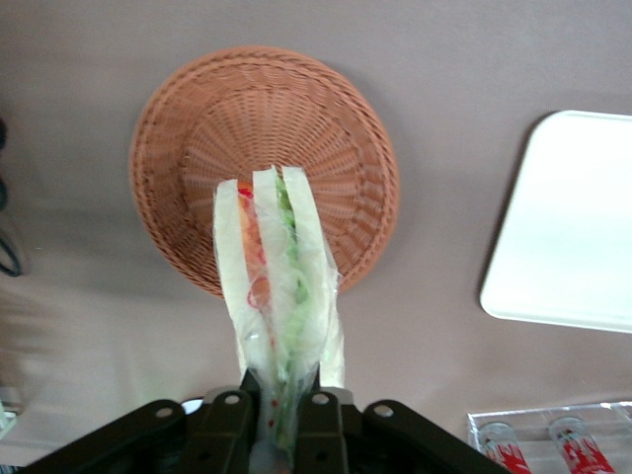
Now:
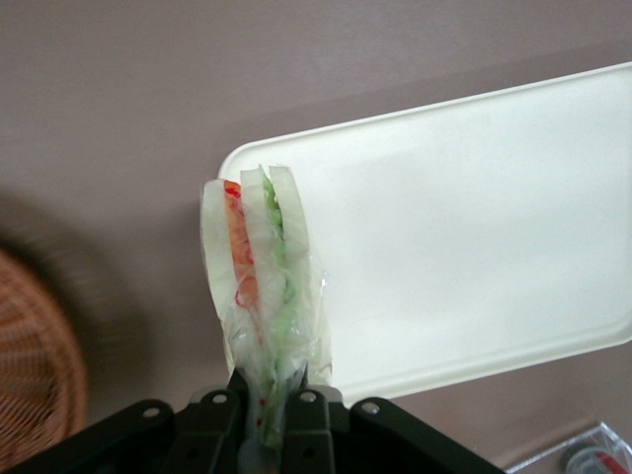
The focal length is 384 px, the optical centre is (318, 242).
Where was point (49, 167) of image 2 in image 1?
[418, 76]
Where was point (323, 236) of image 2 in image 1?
[578, 192]
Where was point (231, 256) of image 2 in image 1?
moved
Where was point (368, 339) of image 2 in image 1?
[564, 277]
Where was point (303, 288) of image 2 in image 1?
moved
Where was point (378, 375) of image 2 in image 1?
[554, 305]
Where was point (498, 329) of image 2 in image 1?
out of view
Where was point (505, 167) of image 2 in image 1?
out of view
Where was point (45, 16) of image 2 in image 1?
out of view
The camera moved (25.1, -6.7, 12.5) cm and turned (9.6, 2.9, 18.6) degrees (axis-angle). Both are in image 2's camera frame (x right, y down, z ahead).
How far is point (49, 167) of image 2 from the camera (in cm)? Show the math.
In image 1: (418, 76)
Lens distortion: small
Without the rotation = (418, 76) rotated by (-9.6, -2.9, -18.6) degrees = (348, 130)
Shift in x = 348 − 49 = 299 px
Pixels from centre = 348 − 318 = 30 px
Depth = (focal length × move right − pixels from centre × move ahead) / shift = (384 × 25.1 − 30 × 12.5) / 299 = (9638.4 − 375) / 299 = 9263.4 / 299 = 31.0 cm
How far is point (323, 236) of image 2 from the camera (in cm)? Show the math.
In image 1: (578, 192)
Lens distortion: small
Without the rotation = (578, 192) rotated by (-9.6, -2.9, -18.6) degrees = (527, 183)
Shift in x = 527 − 323 = 204 px
Pixels from centre = 527 − 318 = 209 px
Depth = (focal length × move right − pixels from centre × move ahead) / shift = (384 × 25.1 − 209 × 12.5) / 204 = (9638.4 − 2612.5) / 204 = 7025.9 / 204 = 34.4 cm
